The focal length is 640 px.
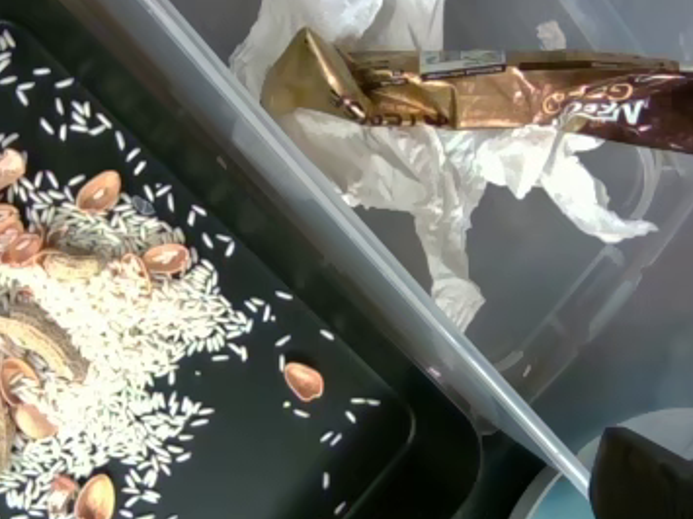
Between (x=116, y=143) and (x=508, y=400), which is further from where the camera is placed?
(x=116, y=143)

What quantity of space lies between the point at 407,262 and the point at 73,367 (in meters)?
0.137

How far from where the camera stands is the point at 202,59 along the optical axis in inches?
6.00

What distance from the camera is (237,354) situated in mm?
264

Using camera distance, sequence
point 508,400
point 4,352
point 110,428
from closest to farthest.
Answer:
point 508,400
point 4,352
point 110,428

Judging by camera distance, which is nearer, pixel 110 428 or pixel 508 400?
pixel 508 400

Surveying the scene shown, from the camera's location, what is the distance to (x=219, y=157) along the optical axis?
0.244m

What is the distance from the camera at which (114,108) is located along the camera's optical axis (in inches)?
9.30

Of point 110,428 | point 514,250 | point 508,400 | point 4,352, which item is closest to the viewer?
point 508,400

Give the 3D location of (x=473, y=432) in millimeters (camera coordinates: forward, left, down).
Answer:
(265, -51, 70)

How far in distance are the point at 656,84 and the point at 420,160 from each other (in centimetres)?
8.4

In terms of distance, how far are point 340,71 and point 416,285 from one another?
9.5 cm

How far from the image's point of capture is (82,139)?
0.770 feet

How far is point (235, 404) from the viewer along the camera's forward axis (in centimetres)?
26.6

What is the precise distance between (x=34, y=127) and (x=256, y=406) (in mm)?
144

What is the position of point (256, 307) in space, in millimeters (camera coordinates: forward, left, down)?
(266, 38, 20)

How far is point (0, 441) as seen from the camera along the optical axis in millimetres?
228

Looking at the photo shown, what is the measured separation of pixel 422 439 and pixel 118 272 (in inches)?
6.08

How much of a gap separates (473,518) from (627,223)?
6.08 inches

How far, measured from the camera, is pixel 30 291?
0.229 metres

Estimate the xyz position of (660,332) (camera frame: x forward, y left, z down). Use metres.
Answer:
(0.290, -0.136, 0.032)

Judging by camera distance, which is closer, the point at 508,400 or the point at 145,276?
the point at 508,400

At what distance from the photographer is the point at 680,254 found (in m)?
0.315
